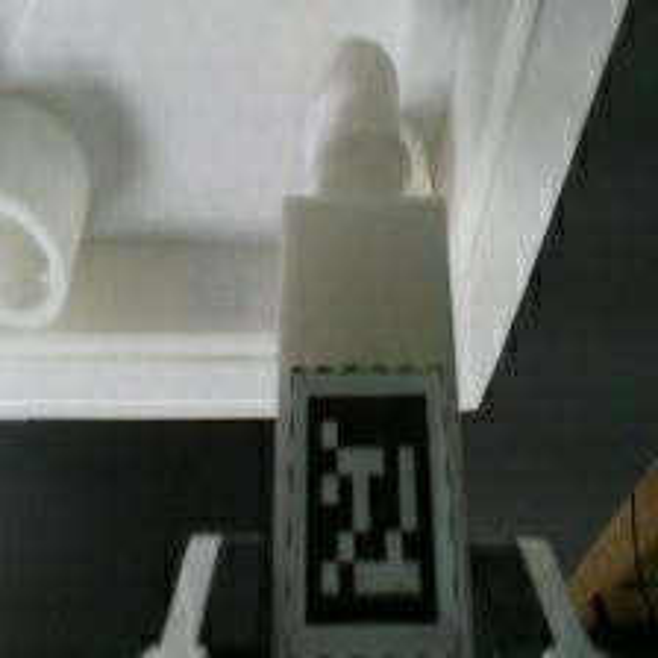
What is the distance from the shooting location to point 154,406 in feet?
0.558

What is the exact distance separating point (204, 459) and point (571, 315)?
7.18 inches

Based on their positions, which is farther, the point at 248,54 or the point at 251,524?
the point at 251,524

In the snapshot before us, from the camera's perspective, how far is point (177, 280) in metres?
0.163

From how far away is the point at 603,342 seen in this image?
21.9 centimetres

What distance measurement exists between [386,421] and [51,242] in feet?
0.351

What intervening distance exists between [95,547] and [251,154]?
0.199m

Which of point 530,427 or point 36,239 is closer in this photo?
point 36,239

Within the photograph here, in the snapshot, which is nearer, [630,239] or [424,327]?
[424,327]

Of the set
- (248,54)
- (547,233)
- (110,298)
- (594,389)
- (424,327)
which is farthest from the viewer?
(594,389)

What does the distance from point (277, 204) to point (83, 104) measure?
62 mm

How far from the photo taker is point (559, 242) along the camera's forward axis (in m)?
0.187

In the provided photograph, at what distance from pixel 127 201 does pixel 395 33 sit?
0.309ft

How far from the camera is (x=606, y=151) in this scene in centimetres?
16.8

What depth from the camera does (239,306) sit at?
0.162 metres

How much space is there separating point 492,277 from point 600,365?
0.356 ft

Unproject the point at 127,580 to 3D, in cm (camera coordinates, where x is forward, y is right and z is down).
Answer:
(30.1, -13.3, 9.3)

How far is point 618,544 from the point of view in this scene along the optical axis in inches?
75.00

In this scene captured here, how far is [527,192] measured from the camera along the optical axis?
138mm

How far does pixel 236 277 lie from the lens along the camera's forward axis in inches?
6.53

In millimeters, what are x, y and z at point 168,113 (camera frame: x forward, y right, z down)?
(145, -51, -37)

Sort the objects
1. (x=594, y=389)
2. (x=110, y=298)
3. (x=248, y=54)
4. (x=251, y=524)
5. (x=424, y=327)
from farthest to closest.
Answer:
(x=251, y=524) > (x=594, y=389) > (x=110, y=298) > (x=248, y=54) > (x=424, y=327)

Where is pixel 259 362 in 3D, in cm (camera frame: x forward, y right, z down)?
(16.5, -2.6, 0.8)
